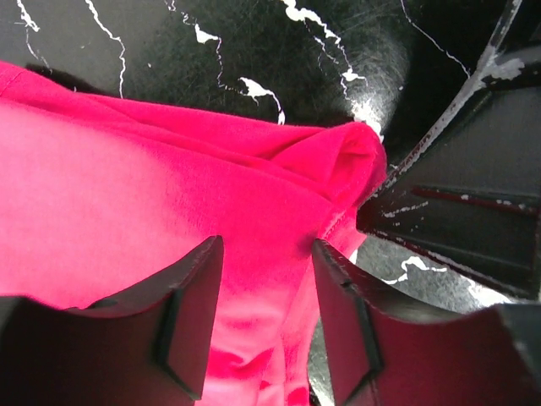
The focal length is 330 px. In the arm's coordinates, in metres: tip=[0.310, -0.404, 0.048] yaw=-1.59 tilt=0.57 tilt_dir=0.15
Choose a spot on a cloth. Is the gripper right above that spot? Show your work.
Cloth: at (115, 185)
Going straight down, the gripper lands at: (267, 248)
Error right in the picture ≈ -0.072 m
Error up in the picture ≈ 0.026 m
Picture right, in the arm's axes = (cos(yaw), sin(yaw)) = (cos(-1.59), sin(-1.59)) = (-0.019, -1.000)
Picture up, in the arm's axes = (-sin(yaw), cos(yaw)) = (1.000, -0.019)
Move = error right × picture right + error up × picture up = -0.072 × (-0.019, -1.000) + 0.026 × (1.000, -0.019) = (0.027, 0.072) m
Goal = tip + move = (0.310, -0.404) + (0.027, 0.072) = (0.337, -0.332) m
Distance to move = √(0.027² + 0.072²) = 0.077 m
Lined up (within 0.02 m)? 0.077 ≥ 0.02, so no
